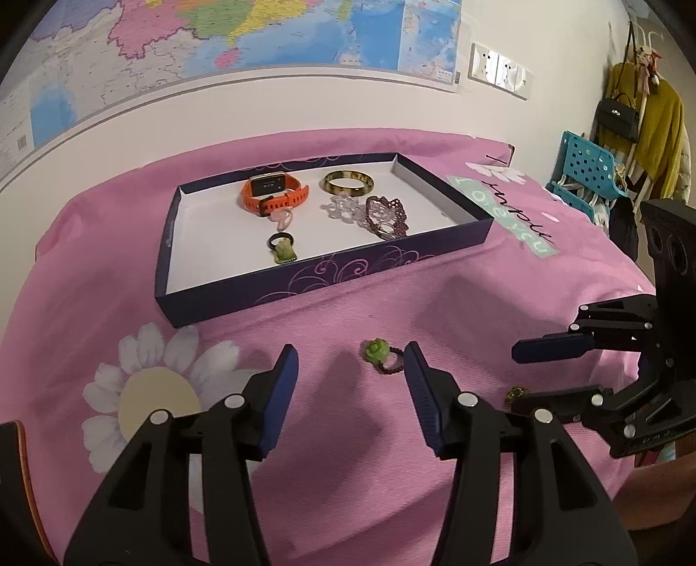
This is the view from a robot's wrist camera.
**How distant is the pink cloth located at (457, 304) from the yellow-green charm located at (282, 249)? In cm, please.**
14.3 centimeters.

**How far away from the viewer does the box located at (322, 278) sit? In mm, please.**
188 millimeters.

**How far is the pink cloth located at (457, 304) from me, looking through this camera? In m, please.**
0.193 meters.

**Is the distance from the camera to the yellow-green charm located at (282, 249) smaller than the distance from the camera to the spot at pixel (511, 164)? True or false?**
True.

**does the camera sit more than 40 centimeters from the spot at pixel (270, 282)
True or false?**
False.

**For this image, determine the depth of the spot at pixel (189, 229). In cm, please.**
23.6 centimeters.

